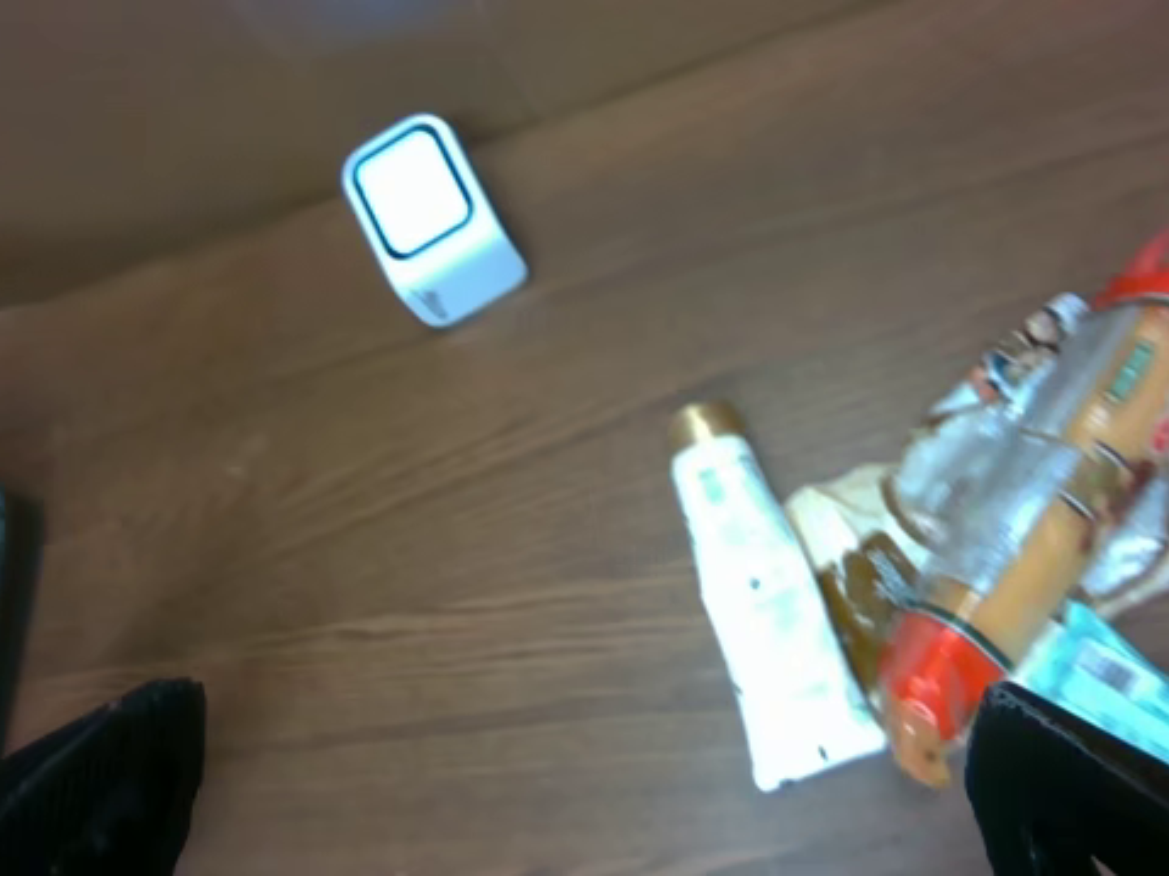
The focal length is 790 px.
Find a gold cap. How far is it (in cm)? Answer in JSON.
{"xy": [705, 422], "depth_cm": 46.6}
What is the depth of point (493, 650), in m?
0.511
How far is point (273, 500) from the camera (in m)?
0.609
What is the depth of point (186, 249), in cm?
74.1
